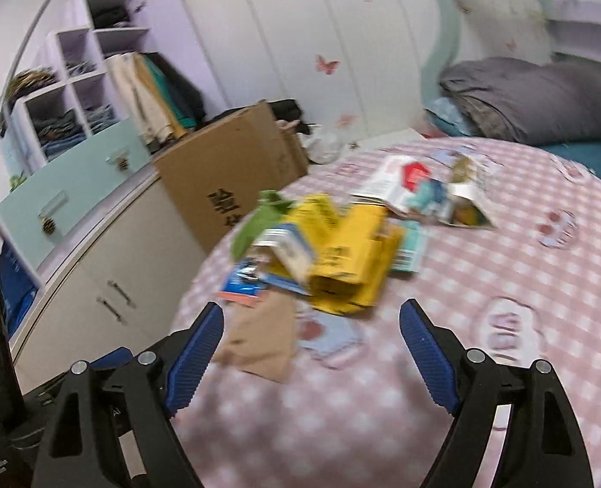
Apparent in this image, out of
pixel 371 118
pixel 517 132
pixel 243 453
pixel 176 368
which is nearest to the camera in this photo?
pixel 176 368

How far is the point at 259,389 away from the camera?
177 millimetres

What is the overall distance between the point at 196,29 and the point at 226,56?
0.943 ft

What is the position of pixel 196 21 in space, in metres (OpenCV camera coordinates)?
(-0.638, -1.301, 1.040)

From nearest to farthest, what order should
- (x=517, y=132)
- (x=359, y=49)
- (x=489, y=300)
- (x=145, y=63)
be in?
1. (x=489, y=300)
2. (x=517, y=132)
3. (x=145, y=63)
4. (x=359, y=49)

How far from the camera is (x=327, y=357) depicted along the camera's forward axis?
0.18 meters

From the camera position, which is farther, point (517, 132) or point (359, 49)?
point (359, 49)

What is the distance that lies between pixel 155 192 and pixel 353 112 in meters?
1.13

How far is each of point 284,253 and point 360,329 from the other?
8.4cm

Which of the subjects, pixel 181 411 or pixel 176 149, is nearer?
pixel 181 411

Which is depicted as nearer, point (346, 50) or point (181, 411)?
point (181, 411)

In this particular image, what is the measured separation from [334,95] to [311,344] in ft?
4.79

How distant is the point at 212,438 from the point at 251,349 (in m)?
0.09

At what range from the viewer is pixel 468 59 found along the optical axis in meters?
1.01

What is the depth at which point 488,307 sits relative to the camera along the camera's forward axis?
0.500 feet

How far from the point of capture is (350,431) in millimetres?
130

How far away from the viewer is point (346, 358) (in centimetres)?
17.3

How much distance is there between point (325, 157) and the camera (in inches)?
51.94

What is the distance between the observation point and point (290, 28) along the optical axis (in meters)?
1.08

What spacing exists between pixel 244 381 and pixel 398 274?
0.512 feet

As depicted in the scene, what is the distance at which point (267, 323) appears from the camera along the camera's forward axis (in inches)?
8.70

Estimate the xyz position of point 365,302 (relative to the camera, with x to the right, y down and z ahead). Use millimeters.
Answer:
(45, 41, 178)

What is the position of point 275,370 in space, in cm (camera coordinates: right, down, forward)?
(-2.0, 9.7, 18.4)
